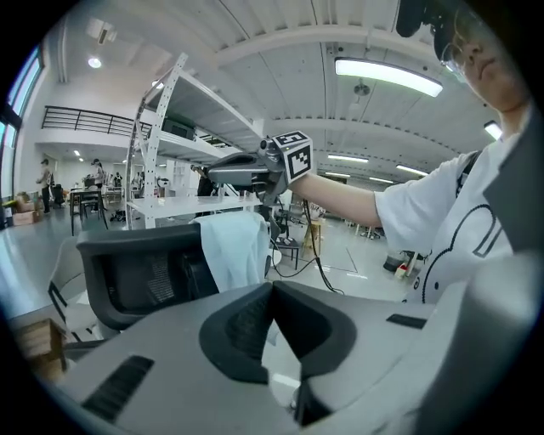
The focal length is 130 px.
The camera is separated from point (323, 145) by 3.819m.
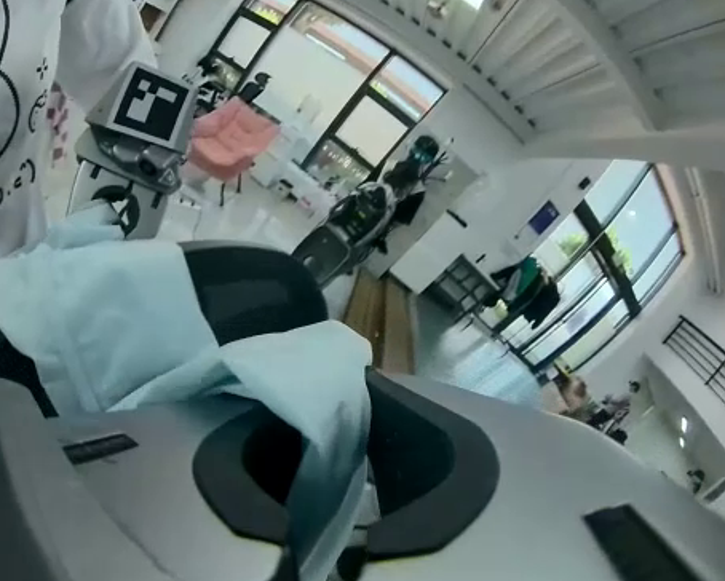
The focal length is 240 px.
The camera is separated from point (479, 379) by 2.689m.
